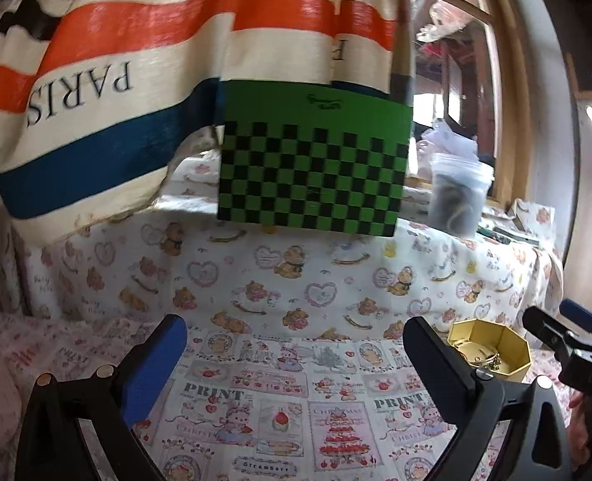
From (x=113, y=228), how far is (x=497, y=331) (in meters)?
0.511

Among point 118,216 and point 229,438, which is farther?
point 118,216

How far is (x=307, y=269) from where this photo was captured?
0.891 ft

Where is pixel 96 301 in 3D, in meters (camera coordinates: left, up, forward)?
(0.266, -0.082, 0.261)

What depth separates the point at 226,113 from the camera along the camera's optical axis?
19.9 centimetres

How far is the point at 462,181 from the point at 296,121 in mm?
223

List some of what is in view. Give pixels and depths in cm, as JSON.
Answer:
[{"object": "box", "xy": [499, 350], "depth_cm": 25.1}, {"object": "striped curtain", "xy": [127, 80], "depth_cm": 18.2}]

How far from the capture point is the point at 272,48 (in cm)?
26.5

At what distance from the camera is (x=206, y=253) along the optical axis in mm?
260

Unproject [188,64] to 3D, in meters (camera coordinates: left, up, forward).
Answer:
(0.113, 0.188, 0.209)

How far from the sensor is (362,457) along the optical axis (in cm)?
14.0

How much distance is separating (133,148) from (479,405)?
307mm

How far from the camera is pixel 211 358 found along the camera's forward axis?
235 mm

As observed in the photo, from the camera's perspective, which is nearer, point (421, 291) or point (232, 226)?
point (232, 226)

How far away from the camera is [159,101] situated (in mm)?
214

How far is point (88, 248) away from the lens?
9.58 inches

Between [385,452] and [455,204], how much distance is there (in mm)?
290

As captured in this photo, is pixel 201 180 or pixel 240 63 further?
pixel 201 180
